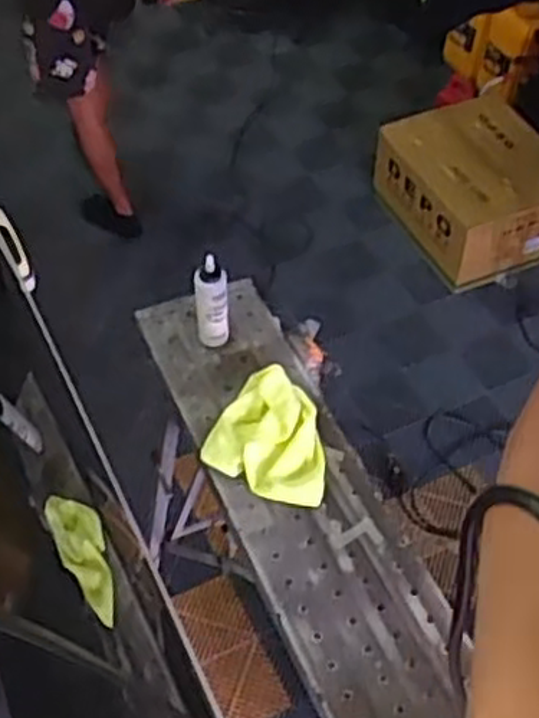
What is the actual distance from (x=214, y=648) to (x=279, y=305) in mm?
1044

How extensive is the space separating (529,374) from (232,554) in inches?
46.06

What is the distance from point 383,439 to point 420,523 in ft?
0.86

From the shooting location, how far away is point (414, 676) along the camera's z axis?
4.389 feet

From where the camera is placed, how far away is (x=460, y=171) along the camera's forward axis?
2.67 metres

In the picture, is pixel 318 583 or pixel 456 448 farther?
pixel 456 448

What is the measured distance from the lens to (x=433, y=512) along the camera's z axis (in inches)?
94.11

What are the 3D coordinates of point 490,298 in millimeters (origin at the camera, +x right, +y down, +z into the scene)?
(664, -181, 2780)

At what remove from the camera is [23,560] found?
1253 millimetres

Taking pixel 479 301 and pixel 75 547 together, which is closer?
pixel 75 547

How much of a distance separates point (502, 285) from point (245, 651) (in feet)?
4.32

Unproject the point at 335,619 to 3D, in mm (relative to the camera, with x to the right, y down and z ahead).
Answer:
(99, 389, 1390)

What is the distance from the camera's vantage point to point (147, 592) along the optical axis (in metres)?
1.32

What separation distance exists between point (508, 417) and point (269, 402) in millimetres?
1188

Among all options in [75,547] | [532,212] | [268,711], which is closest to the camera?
[75,547]

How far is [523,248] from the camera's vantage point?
275.9 centimetres

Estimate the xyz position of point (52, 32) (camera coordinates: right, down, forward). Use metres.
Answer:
(-0.598, -0.901, 2.577)

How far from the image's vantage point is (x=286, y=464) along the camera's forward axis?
59.89 inches

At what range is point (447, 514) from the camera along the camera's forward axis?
2372 millimetres

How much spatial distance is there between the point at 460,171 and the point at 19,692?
2001 millimetres

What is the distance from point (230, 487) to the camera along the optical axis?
1.53 meters

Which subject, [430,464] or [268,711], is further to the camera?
[430,464]

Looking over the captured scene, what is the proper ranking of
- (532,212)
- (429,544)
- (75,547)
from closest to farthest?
(75,547) → (429,544) → (532,212)
